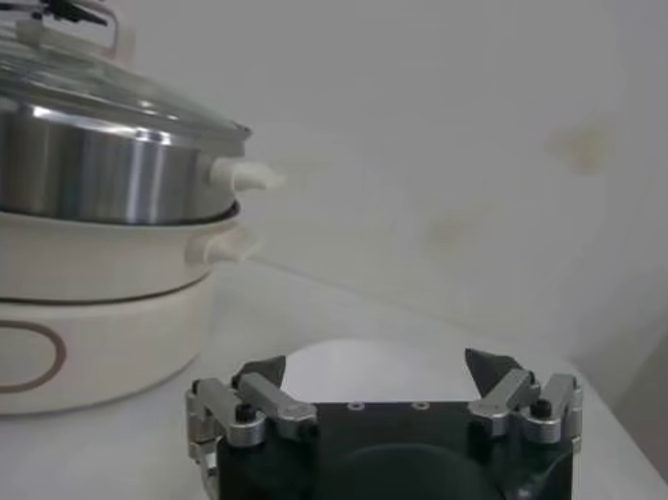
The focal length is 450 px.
Operator: am i right that pixel [173, 242] is further from camera than the cover at [68, 86]
Robot: yes
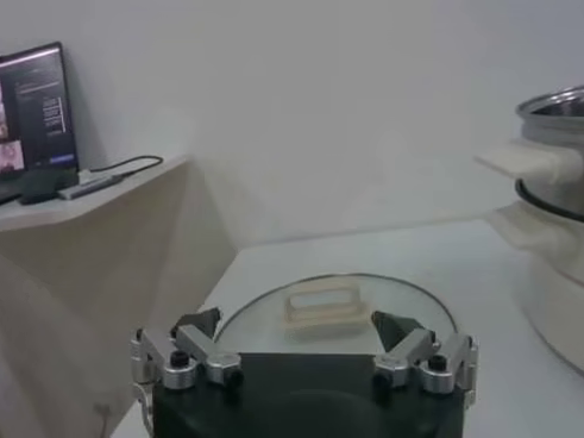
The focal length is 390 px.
Operator: am i right that pixel [307, 169] is further from camera than pixel [138, 252]
Robot: no
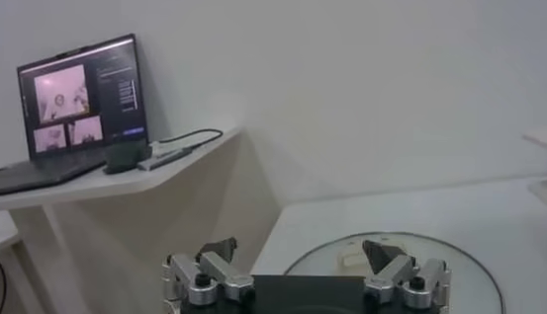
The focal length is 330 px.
Operator: am i right that the cover at [464, 277] is further from camera than the laptop at [69, 101]
Robot: no
